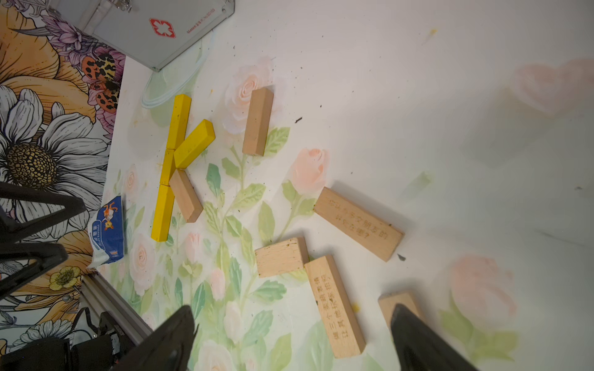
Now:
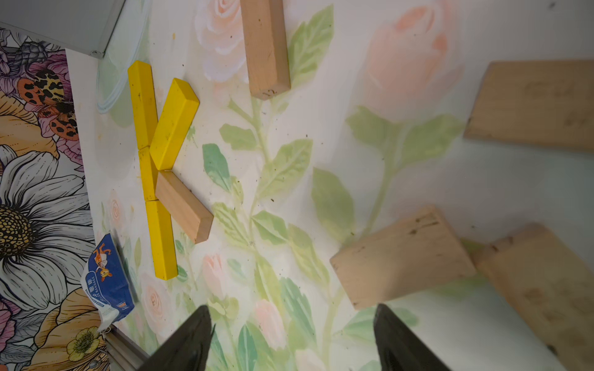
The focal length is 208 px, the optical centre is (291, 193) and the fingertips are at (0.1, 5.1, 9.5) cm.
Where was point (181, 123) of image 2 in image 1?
[200, 146]
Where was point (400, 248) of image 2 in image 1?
[282, 251]
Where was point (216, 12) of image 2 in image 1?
[239, 95]
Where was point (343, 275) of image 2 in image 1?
[258, 259]
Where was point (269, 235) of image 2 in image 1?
[232, 230]
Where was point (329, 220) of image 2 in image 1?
[262, 230]
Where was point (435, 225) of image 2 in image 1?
[295, 244]
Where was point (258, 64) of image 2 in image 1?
[249, 139]
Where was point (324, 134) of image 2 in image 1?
[271, 186]
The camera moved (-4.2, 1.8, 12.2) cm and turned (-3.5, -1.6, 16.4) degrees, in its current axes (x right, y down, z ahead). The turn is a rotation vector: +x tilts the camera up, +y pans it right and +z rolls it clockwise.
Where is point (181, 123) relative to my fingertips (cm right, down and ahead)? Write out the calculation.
Match in image 1: (200, 146)
Lens distortion: small
Without the rotation = (200, 146) rotated by (3.5, 1.6, -16.4) degrees = (194, 160)
Shift in y = 160 − 123 = 37 px
Pixels from centre = 160 − 193 = -33 px
Depth = (focal length × move down − pixels from centre × move ahead) ÷ shift = (208 × 1.8 − (-33) × 12.2) ÷ 37 = (374.4 − (-402.6)) ÷ 37 = 777 ÷ 37 = 21.0 cm
Right of the camera ≈ -11.1 cm
Down from the camera ≈ -6.6 cm
Offset = (right, down, depth) − fingertips = (-11.1, -6.6, 21.0) − (0.1, 5.1, 9.5) = (-11.2, -11.7, 11.5) cm
Is that point where the fingertips would close? no
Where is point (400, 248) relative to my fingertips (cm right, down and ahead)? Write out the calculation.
Match in image 1: (282, 251)
Lens distortion: small
Without the rotation = (282, 251) rotated by (3.5, 1.6, -16.4) degrees = (303, 237)
Shift in x = 303 − 400 = -97 px
Pixels from centre = 303 − 291 = 12 px
Depth = (focal length × move right − pixels from centre × move ahead) ÷ shift = (208 × (-4.2) − 12 × 12.2) ÷ (-97) = (-873.6 − 146.4) ÷ (-97) = -1020 ÷ (-97) = 10.5 cm
Right of the camera ≈ 5.5 cm
Down from the camera ≈ 2.6 cm
Offset = (right, down, depth) − fingertips = (5.5, 2.6, 10.5) − (0.1, 5.1, 9.5) = (5.4, -2.5, 1.0) cm
Is that point where the fingertips would close? no
